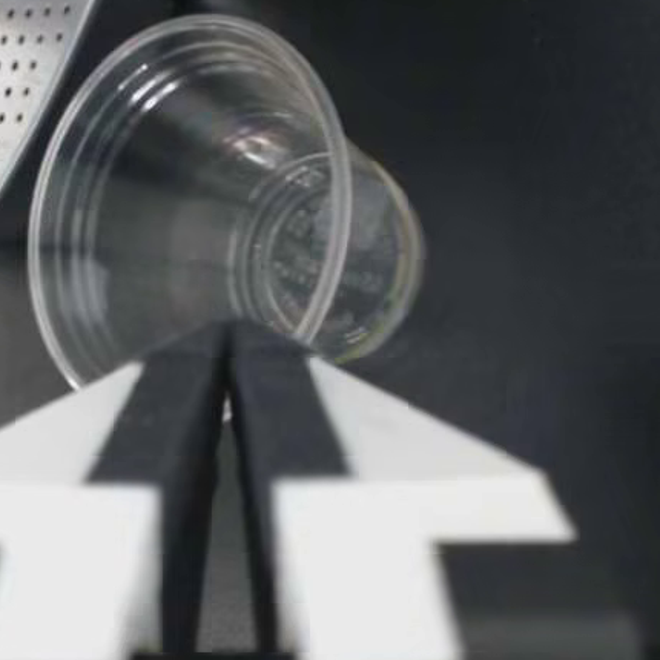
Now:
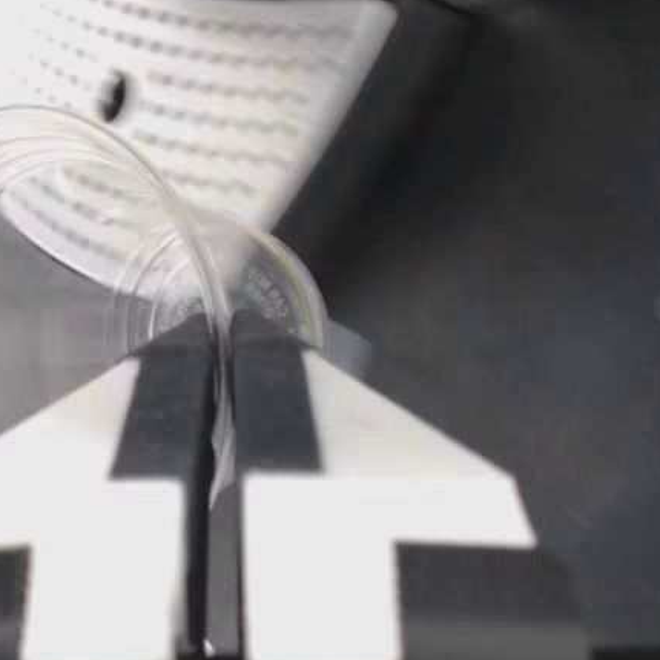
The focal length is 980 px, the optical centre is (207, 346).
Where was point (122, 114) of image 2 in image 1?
out of view
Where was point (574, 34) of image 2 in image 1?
[247, 9]
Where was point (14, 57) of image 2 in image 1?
out of view
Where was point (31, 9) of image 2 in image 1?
out of view
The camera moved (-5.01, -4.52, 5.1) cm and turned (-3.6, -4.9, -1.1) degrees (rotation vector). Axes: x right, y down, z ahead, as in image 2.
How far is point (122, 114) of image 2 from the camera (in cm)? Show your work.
Match in image 1: out of view, so can't triangulate
Estimated depth ~ 31.4 cm
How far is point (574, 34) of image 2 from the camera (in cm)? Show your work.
Match in image 1: (247, 9)
Lens distortion: small
With the camera's turn undone = (247, 9) rotated by (3.6, 4.9, 1.1) degrees = (341, -63)
Shift in x = 341 - 574 = -233 px
Pixels from centre = 341 - 207 = 134 px
Depth = (focal length * move right - pixels from centre * move ahead) / shift = (980 * (-5.01) - 134 * 5.1) / (-233) = (-4909.8 - 683.4) / (-233) = -5593.2 / (-233) = 24.0 cm
